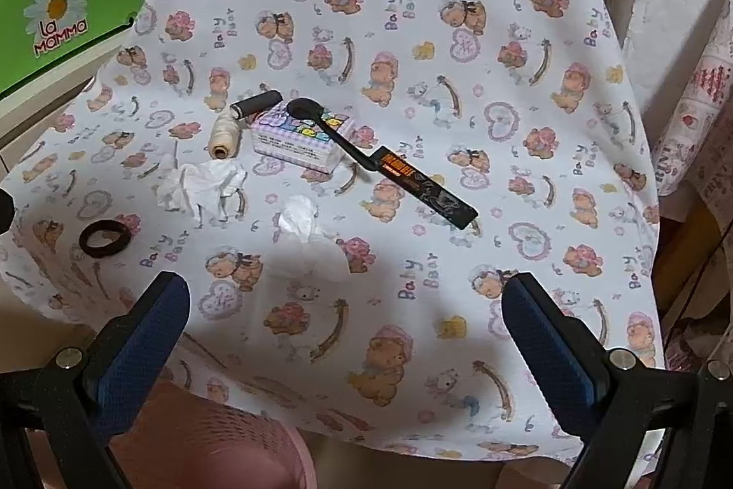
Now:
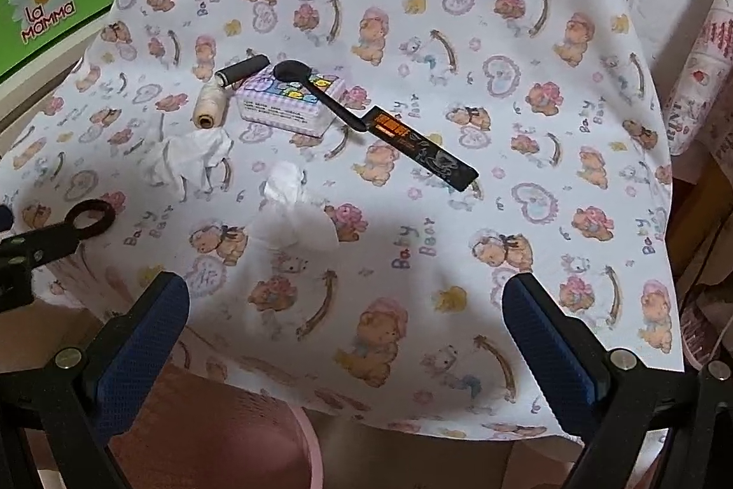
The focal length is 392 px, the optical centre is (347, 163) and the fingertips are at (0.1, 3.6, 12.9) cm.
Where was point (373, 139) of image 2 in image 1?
[380, 177]
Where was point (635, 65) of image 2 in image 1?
[627, 113]
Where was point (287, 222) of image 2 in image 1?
[301, 253]
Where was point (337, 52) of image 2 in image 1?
[348, 92]
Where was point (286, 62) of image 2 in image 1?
[299, 99]
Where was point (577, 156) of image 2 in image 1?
[570, 197]
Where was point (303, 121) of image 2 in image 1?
[315, 158]
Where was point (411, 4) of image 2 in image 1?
[420, 50]
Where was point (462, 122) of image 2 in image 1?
[463, 164]
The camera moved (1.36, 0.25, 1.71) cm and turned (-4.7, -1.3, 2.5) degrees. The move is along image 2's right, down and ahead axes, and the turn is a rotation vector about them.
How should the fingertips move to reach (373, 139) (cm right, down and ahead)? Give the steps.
Match in image 1: (380, 177)
Lens distortion: small
Without the rotation = (380, 177) rotated by (4.7, 1.3, -2.5) degrees = (389, 143)
Parallax in x = 389 - 373 = 16 px
Pixels from centre = 389 - 347 = 42 px
Depth = (focal length * move right - pixels from centre * move ahead) / parallax = (392 * 1.36 - 42 * 1.71) / 16 = (533.12 - 71.82) / 16 = 461.3 / 16 = 28.8 cm
Right of the camera = (x - centre x) * depth / focal length = (373 - 347) * 28.8 / 392 = 1.9 cm
Down from the camera = (y - centre y) * depth / focal length = (139 - 163) * 28.8 / 392 = -1.8 cm
From the fingertips = (right, down, depth) - fingertips = (1.9, -1.8, 28.8) - (0.1, 3.6, 12.9) = (1.8, -5.4, 15.9) cm
Would closing now pinch that exact spot? no
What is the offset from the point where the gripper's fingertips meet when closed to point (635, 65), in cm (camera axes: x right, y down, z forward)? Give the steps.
Match in image 1: (627, 113)
Lens distortion: too large to triangulate
Depth by eye: about 23.5 cm
Right of the camera: about 22.2 cm
Down from the camera: about -7.5 cm
From the fingertips = (right, down, depth) - fingertips = (22.2, -7.5, 23.5) - (0.1, 3.6, 12.9) = (22.1, -11.1, 10.6) cm
Would closing now pinch that exact spot? no
